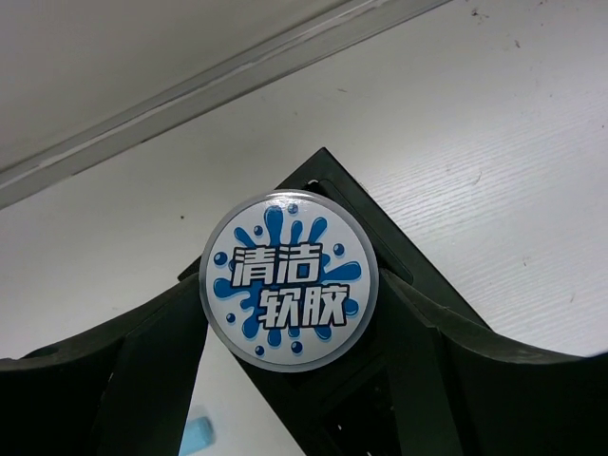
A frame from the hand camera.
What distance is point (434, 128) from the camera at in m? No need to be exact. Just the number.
0.31

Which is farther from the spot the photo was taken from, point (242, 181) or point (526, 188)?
point (242, 181)

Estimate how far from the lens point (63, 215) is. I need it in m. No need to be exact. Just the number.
0.37

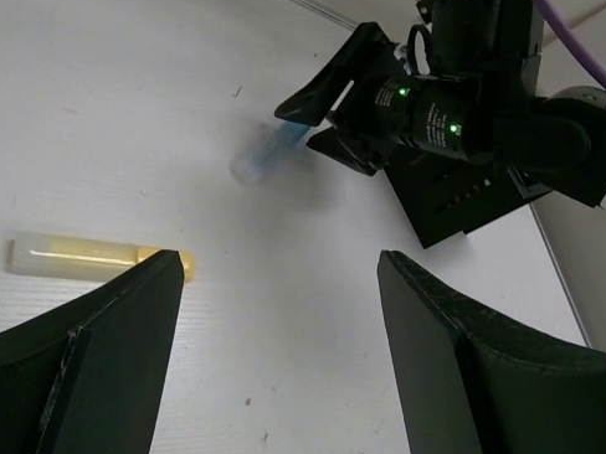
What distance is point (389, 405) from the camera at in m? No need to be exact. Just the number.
0.43

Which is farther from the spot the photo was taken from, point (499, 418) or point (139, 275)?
point (139, 275)

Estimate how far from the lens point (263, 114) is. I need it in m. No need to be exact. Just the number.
0.49

